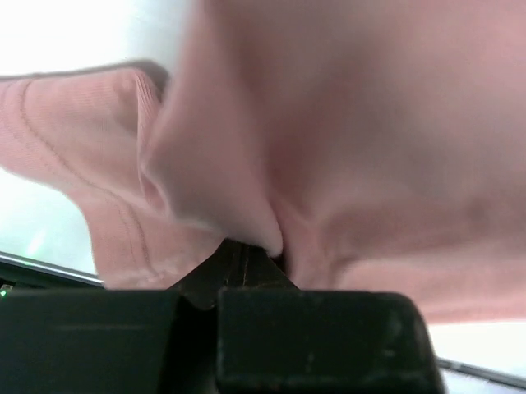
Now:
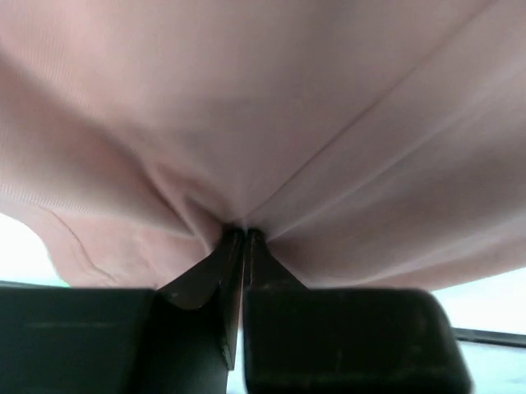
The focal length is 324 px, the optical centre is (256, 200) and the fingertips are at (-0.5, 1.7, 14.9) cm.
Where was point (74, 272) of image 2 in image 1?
[118, 268]
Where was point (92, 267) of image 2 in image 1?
[147, 265]
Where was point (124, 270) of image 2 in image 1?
[177, 269]
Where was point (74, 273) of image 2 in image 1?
[117, 269]
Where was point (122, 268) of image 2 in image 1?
[176, 268]
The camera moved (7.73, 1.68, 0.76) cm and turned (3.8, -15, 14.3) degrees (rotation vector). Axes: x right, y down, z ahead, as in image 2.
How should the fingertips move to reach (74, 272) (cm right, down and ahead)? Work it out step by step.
In image 1: (118, 268)
Lens distortion: small
Without the rotation = (118, 268) rotated by (-3.8, 15, -14.3) degrees = (230, 306)
Shift in x = 230 - 74 = 156 px
Pixels from centre = 230 - 256 = -26 px
Depth = (focal length · move right - pixels from centre · move ahead) / shift = (324 · 7.73 - (-26) · 0.76) / 156 = (2504.52 - (-19.76)) / 156 = 2524.28 / 156 = 16.2 cm
Right of the camera = (x - centre x) · depth / focal length = (74 - 256) · 16.2 / 324 = -9.1 cm
Down from the camera = (y - centre y) · depth / focal length = (272 - 200) · 16.2 / 324 = 3.6 cm
From the fingertips = (right, down, depth) - fingertips = (-9.1, 3.6, 16.2) - (-0.5, 1.7, 14.9) = (-8.6, 1.9, 1.3) cm
Between the fingers? no
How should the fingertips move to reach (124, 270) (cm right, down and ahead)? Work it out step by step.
In image 1: (177, 269)
Lens distortion: small
Without the rotation = (177, 269) rotated by (-3.8, 15, -14.3) degrees = (284, 297)
Shift in x = 284 - 124 = 160 px
Pixels from centre = 284 - 256 = 28 px
Depth = (focal length · move right - pixels from centre · move ahead) / shift = (324 · 7.73 - 28 · 0.76) / 160 = (2504.52 - 21.28) / 160 = 2483.24 / 160 = 15.5 cm
Right of the camera = (x - centre x) · depth / focal length = (124 - 256) · 15.5 / 324 = -6.3 cm
Down from the camera = (y - centre y) · depth / focal length = (270 - 200) · 15.5 / 324 = 3.3 cm
From the fingertips = (right, down, depth) - fingertips = (-6.3, 3.3, 15.5) - (-0.5, 1.7, 14.9) = (-5.8, 1.6, 0.6) cm
Between the fingers? no
